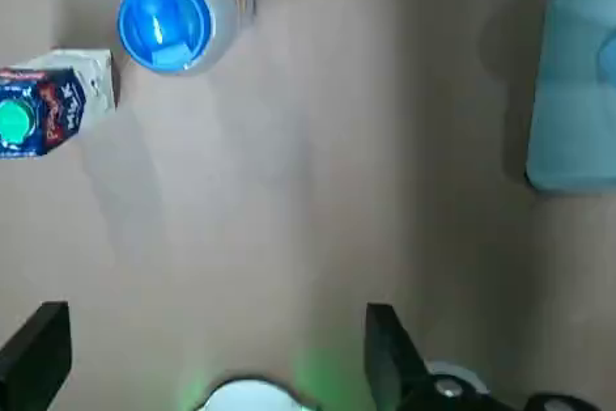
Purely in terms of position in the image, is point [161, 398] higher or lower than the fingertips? lower
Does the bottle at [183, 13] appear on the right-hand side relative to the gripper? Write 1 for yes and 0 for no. 0
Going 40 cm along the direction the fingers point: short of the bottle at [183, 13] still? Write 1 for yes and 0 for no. 0
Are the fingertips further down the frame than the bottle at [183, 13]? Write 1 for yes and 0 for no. 1
